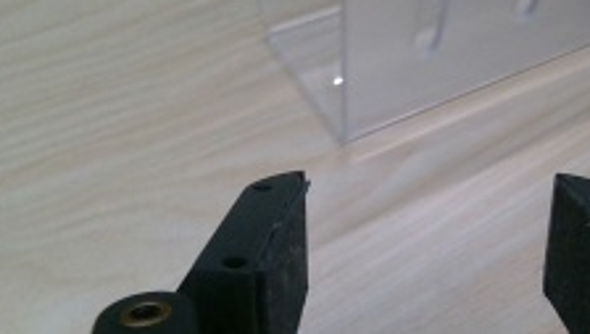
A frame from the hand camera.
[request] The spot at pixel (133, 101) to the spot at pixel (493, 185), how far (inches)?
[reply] 5.0 inches
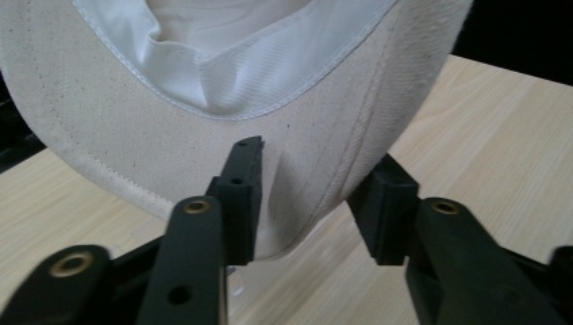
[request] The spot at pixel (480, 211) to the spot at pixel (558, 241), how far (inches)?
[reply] 2.0 inches
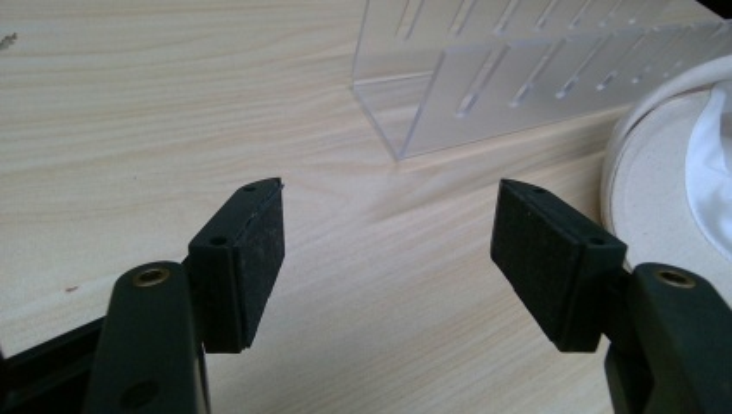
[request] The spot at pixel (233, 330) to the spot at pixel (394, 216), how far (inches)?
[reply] 4.6 inches
